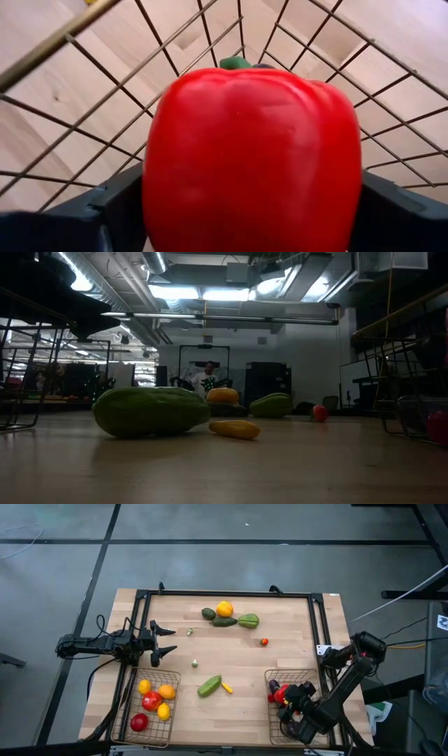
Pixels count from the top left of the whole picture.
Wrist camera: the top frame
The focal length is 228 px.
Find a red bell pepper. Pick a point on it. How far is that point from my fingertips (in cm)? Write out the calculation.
Where the fingertips would meet: pixel (245, 164), depth ~ 10.9 cm
Red bell pepper: pixel (253, 154), depth ~ 6.2 cm
Ahead = object depth - fingertip depth = 6.2 - 10.9 = -4.7 cm
Right of the fingertips ~ -0.2 cm
Down from the fingertips ~ -1.1 cm
Distance = sqrt(ahead**2 + right**2 + down**2) = sqrt((-4.7)**2 + (-0.2)**2 + (-1.1)**2) = 4.8 cm
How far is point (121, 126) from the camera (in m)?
0.20
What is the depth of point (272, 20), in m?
0.23
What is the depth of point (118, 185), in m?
0.07
